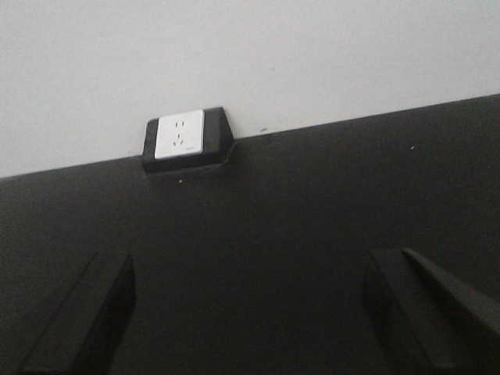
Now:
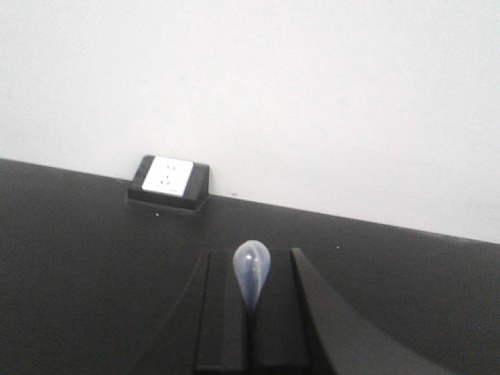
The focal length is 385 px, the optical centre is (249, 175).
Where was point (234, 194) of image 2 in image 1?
[264, 130]
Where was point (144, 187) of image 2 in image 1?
[157, 156]
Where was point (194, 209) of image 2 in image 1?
[221, 162]
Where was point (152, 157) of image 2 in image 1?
[157, 120]
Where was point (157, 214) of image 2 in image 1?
[181, 181]
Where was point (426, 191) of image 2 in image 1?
out of view
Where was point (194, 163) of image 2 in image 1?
[205, 110]
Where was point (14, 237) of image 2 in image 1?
[28, 258]
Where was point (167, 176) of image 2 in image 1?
[179, 135]
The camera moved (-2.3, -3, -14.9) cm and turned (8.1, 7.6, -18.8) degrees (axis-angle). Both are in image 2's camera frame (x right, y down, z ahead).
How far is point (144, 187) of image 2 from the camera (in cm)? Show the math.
Same point in image 1: (157, 156)
Lens distortion: small
With the camera's turn undone = (157, 156) rotated by (-8.1, -7.6, 18.8) degrees = (105, 172)
Parallax in x = 105 − 144 = -39 px
Pixels from centre = 105 − 249 = -144 px
Depth = (focal length × move right − pixels from centre × move ahead) ÷ parallax = (385 × (-2.3) − (-144) × (-14.9)) ÷ (-39) = (-885.5 − 2145.6) ÷ (-39) = -3031.1 ÷ (-39) = 77.7 cm
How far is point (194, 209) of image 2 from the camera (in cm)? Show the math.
Same point in image 1: (221, 162)
Lens distortion: small
With the camera's turn undone = (221, 162) rotated by (-8.1, -7.6, 18.8) degrees = (166, 199)
Parallax in x = 166 − 194 = -28 px
Pixels from centre = 166 − 249 = -83 px
Depth = (focal length × move right − pixels from centre × move ahead) ÷ parallax = (385 × (-2.3) − (-83) × (-14.9)) ÷ (-28) = (-885.5 − 1236.7) ÷ (-28) = -2122.2 ÷ (-28) = 75.8 cm
